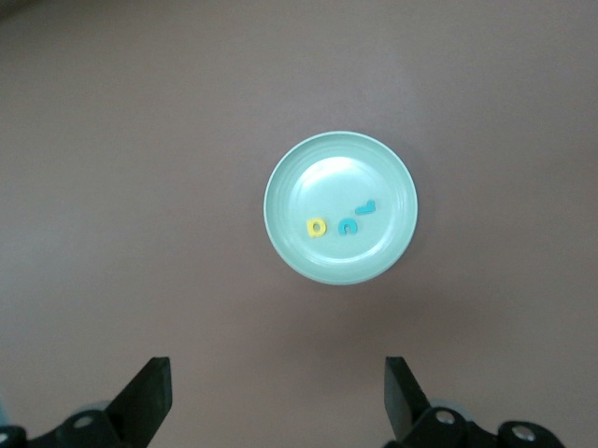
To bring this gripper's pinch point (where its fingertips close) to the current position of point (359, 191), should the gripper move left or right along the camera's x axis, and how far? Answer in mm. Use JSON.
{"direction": "right", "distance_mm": 86}

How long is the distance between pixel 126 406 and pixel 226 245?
1.346 ft

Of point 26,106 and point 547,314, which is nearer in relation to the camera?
point 547,314

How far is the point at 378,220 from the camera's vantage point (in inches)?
18.93

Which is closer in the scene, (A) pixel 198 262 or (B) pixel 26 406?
(A) pixel 198 262

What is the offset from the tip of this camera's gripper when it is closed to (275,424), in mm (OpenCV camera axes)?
(-30, 233, 378)

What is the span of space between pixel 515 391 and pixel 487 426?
0.063 m

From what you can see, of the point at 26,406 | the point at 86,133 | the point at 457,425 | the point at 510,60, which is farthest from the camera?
the point at 26,406

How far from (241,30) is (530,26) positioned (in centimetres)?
36.3

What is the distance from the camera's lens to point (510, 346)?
1.589ft

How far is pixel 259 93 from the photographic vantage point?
490 mm

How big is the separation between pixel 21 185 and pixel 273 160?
1.303 feet

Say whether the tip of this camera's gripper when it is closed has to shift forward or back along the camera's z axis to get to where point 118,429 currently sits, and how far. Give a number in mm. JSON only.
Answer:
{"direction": "back", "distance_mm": 54}

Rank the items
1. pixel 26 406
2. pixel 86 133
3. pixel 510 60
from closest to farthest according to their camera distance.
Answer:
pixel 510 60, pixel 86 133, pixel 26 406

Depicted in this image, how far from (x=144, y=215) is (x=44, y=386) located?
1.121ft

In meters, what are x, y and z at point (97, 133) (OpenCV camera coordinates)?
(-0.299, -0.139, 0.526)

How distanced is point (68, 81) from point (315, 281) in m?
0.461

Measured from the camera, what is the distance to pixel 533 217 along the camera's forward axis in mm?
463

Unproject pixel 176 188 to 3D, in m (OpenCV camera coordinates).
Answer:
(-0.181, -0.058, 0.520)

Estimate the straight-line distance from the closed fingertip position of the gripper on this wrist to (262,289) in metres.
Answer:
0.360

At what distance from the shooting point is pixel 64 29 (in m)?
0.515

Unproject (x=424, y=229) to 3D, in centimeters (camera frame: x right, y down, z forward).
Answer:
(16.3, 0.1, 48.2)

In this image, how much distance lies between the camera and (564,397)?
483 mm

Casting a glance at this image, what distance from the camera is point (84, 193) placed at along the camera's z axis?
53.9cm

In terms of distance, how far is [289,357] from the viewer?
0.527 meters

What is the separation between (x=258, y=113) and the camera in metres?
0.493

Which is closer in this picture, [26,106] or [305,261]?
[305,261]
